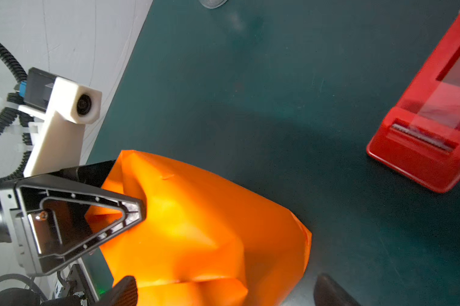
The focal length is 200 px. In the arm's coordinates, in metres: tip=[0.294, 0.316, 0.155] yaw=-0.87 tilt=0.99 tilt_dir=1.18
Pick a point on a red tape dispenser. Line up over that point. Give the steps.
Red tape dispenser: at (444, 123)
Going straight down, the gripper lands at: (237, 281)
Gap right in the picture ~ 0.110 m
Gap up in the picture ~ 0.078 m
Picture right, in the arm's axes = (cos(yaw), sin(yaw)) = (cos(-0.87), sin(-0.87)) = (0.645, -0.764)
Picture up, in the arm's axes = (-sin(yaw), cos(yaw)) = (0.764, 0.645)
Move = gap right * picture right + gap up * picture up = 0.110 * (0.645, -0.764) + 0.078 * (0.764, 0.645) = (0.131, -0.034) m
New position = tip + move = (0.294, 0.316) + (0.131, -0.034) = (0.425, 0.282) m
Length of the move = sqrt(0.131**2 + (-0.034)**2) = 0.135 m
Lined up before the move (within 0.02 m)? 0.135 >= 0.02, so no
